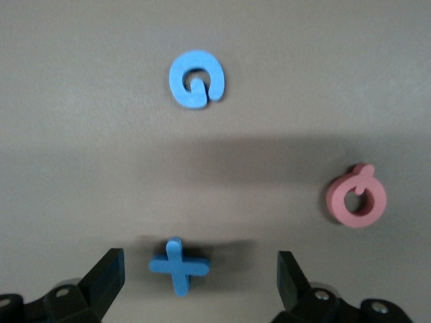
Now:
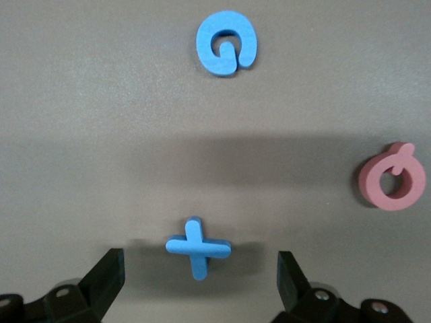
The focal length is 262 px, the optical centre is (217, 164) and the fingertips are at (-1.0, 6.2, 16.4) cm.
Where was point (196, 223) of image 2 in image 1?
[176, 244]
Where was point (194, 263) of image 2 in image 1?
[175, 281]
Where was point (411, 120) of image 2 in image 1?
[371, 143]
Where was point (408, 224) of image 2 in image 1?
[374, 239]
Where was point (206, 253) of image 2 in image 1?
[186, 271]
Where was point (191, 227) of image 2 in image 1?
[171, 247]
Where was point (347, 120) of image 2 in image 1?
[313, 144]
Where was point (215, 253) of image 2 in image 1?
[195, 270]
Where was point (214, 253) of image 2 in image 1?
[194, 271]
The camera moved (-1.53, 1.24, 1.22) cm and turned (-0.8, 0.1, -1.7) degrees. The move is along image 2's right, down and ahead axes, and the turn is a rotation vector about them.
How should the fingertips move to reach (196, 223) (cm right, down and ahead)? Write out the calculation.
Match in image 1: (176, 244)
Lens distortion: small
Without the rotation = (176, 244) rotated by (0.8, -0.1, 1.7) degrees = (173, 239)
Parallax in x = 173 − 196 = -23 px
Pixels from centre = 173 − 217 = -44 px
Depth = (focal length × move right − pixels from centre × move ahead) / parallax = (262 × (-1.53) − (-44) × 1.22) / (-23) = (-400.86 − (-53.68)) / (-23) = -347.18 / (-23) = 15.1 cm
Right of the camera = (x − centre x) × depth / focal length = (196 − 217) × 15.1 / 262 = -1.2 cm
Down from the camera = (y − centre y) × depth / focal length = (223 − 164) × 15.1 / 262 = 3.4 cm
Offset = (right, down, depth) − fingertips = (-1.2, 3.4, 15.1) − (-1.0, 6.2, 16.4) = (-0.2, -2.8, -1.3) cm
Between the fingers? no
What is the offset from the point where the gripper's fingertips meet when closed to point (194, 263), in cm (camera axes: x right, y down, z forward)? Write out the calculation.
Match in image 1: (175, 281)
Lens distortion: small
Without the rotation = (175, 281) rotated by (0.8, -0.1, 1.7) degrees = (171, 275)
Parallax in x = 171 − 194 = -23 px
Pixels from centre = 171 − 217 = -46 px
Depth = (focal length × move right − pixels from centre × move ahead) / parallax = (262 × (-1.53) − (-46) × 1.22) / (-23) = (-400.86 − (-56.12)) / (-23) = -344.74 / (-23) = 15.0 cm
Right of the camera = (x − centre x) × depth / focal length = (194 − 217) × 15.0 / 262 = -1.3 cm
Down from the camera = (y − centre y) × depth / focal length = (263 − 164) × 15.0 / 262 = 5.7 cm
Offset = (right, down, depth) − fingertips = (-1.3, 5.7, 15.0) − (-1.0, 6.2, 16.4) = (-0.3, -0.5, -1.4) cm
Between the fingers? yes
